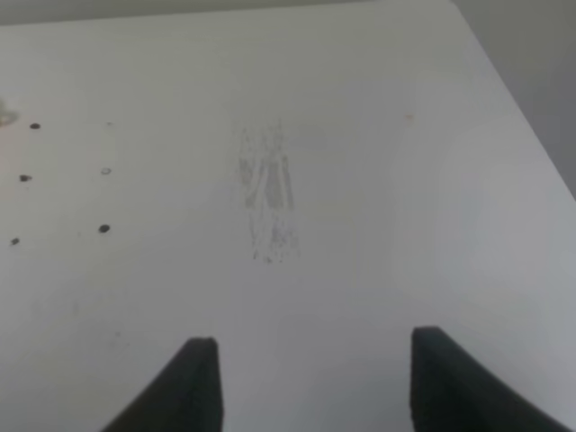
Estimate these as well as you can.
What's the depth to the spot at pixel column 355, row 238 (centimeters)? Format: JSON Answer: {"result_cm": 44.2}
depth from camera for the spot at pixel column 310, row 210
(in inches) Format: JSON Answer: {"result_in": 18.2}
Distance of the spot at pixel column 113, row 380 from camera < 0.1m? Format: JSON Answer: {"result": false}
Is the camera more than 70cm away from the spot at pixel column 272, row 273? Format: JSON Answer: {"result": false}
